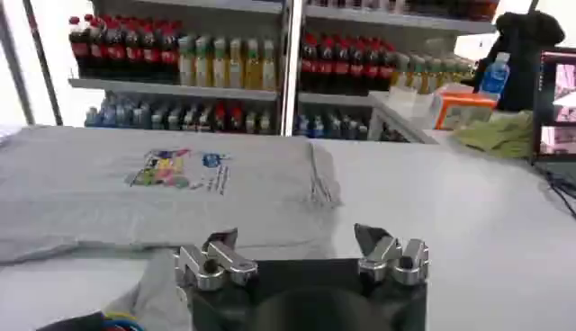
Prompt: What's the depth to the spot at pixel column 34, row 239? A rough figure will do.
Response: 0.31 meters

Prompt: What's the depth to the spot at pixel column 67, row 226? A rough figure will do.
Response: 0.34 meters

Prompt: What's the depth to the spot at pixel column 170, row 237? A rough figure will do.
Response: 0.34 meters

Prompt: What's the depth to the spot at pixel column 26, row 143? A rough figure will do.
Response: 0.52 meters

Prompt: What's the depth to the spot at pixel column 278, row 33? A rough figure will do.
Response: 1.58 meters

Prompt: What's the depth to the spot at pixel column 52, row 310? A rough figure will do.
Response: 0.25 meters

